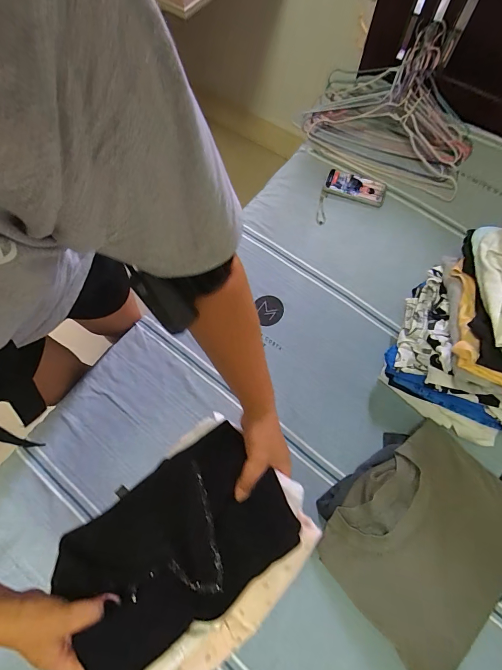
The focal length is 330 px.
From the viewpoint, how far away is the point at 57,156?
0.133 metres

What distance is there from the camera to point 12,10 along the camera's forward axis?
4.03 inches

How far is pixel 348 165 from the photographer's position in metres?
0.932

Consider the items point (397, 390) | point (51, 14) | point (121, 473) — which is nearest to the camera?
point (51, 14)

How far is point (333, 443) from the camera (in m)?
0.639

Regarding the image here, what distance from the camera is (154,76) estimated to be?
0.155 m

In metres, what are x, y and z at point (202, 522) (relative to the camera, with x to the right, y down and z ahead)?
(-0.060, 0.232, 0.393)

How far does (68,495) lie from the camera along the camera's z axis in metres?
0.582

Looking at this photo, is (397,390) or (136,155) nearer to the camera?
(136,155)

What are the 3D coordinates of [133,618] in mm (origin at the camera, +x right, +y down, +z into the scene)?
(-126, 305, 336)

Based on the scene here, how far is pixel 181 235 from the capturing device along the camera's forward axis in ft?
0.811

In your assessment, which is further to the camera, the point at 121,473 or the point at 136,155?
the point at 121,473

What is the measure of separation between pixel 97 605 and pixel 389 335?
2.173ft

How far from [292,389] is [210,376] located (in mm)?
173

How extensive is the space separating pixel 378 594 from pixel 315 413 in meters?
0.301

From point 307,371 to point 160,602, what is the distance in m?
0.461

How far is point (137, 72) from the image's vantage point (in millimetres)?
146

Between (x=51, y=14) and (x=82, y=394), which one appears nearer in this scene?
(x=51, y=14)

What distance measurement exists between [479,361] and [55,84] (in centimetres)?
57.0

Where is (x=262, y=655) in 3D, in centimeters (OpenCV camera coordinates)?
(1.7, 52.1, 51.4)

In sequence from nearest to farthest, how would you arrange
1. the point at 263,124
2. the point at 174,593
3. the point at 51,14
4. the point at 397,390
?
1. the point at 51,14
2. the point at 174,593
3. the point at 397,390
4. the point at 263,124

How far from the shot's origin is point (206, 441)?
44.5 cm

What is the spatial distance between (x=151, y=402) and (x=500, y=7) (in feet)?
3.871
